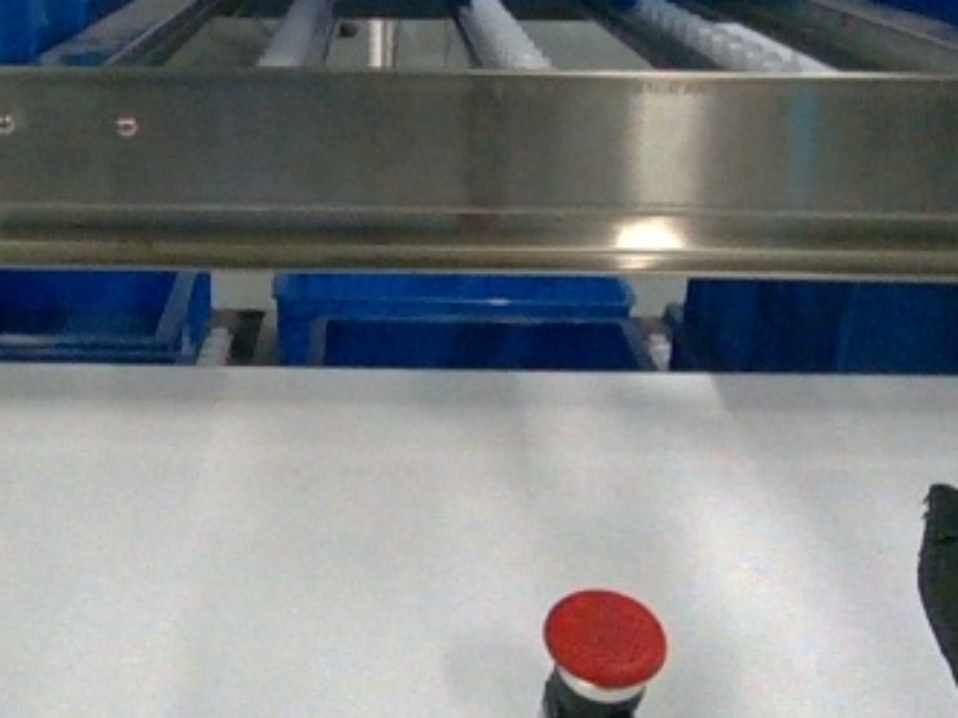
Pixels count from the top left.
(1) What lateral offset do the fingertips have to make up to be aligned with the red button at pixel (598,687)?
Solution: right by 67mm
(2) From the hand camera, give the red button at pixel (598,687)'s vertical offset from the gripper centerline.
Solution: down by 220mm
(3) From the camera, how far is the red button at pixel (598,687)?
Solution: 356mm
